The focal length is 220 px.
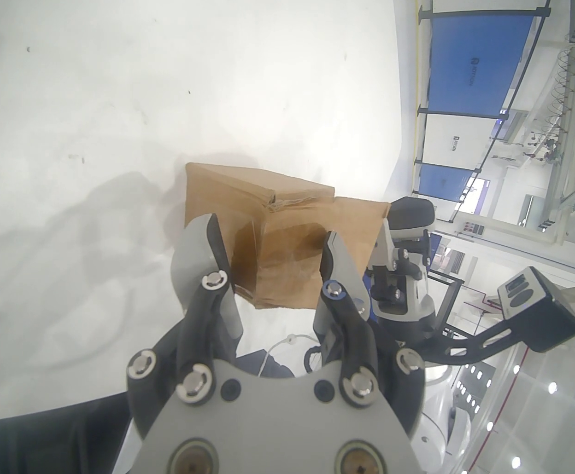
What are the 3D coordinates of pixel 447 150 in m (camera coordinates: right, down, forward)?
(2.893, -1.571, 3.962)

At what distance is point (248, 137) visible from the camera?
0.19 meters

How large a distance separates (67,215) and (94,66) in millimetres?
75

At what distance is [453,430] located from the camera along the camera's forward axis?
21.1cm

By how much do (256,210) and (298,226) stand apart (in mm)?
24

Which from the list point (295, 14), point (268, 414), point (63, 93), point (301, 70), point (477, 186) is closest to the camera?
point (268, 414)

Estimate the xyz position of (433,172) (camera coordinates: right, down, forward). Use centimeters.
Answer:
(308.2, -135.7, 466.3)

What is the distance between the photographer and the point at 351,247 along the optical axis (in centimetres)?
15.5

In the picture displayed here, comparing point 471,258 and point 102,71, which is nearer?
point 102,71

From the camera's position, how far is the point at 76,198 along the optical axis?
107mm

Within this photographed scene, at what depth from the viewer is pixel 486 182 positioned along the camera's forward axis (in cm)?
497.5

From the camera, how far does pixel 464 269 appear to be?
5.55 metres

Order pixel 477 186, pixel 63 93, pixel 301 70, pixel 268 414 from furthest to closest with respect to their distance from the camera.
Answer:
pixel 477 186 → pixel 301 70 → pixel 63 93 → pixel 268 414

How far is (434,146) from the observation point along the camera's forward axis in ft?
13.23

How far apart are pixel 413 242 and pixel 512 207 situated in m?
6.83

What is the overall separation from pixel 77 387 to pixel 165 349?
13.7 cm

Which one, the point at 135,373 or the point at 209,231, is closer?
the point at 135,373

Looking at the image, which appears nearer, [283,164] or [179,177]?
[179,177]

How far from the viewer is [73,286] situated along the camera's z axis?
11.7cm

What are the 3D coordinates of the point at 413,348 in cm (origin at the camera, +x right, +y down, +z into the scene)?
(12.1, 10.7, 21.0)

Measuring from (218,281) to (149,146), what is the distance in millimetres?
99

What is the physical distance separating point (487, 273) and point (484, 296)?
797 mm

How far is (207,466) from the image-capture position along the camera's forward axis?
44 millimetres
